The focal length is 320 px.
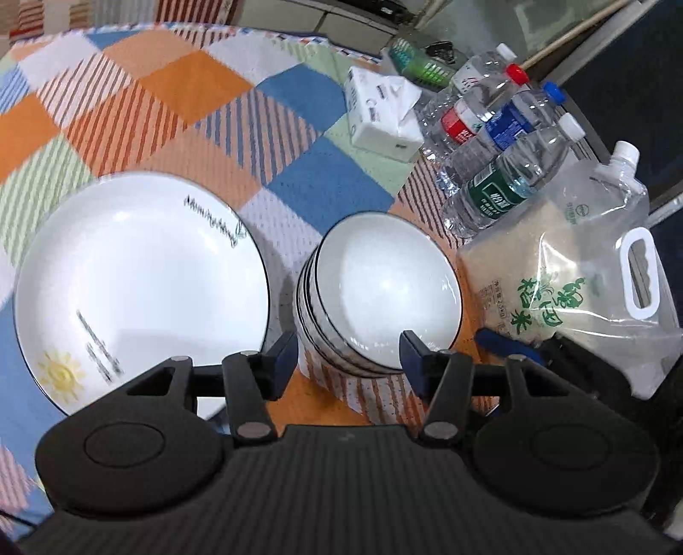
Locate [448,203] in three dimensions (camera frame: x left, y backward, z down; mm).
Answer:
(-143, -423, -89)

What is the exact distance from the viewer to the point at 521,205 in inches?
13.78

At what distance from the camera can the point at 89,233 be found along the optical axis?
198 millimetres

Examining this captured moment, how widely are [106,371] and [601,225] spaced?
1.495ft

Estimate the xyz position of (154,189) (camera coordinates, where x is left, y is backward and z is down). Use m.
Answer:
(0.159, -0.226, -0.065)

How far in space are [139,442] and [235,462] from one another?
2.3 cm

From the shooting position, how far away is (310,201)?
344mm

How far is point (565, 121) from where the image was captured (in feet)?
0.849

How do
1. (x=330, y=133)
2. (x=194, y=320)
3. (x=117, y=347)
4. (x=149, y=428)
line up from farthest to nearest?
(x=330, y=133), (x=194, y=320), (x=117, y=347), (x=149, y=428)

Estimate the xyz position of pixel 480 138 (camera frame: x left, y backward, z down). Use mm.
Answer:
(-184, -379, -175)

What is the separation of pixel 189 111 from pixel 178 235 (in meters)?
0.183

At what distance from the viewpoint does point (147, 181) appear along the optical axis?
220 millimetres

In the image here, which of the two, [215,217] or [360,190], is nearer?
[215,217]

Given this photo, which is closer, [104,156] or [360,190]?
[104,156]

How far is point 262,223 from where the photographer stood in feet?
1.008

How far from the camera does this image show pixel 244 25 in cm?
91.7

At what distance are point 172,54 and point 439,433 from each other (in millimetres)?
520

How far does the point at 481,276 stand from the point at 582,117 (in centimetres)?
68.1

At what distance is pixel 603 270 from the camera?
0.248 m

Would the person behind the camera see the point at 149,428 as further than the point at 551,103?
No

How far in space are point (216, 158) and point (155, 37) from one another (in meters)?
0.292

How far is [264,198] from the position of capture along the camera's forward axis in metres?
0.319

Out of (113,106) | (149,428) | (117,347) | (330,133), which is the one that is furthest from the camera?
(330,133)
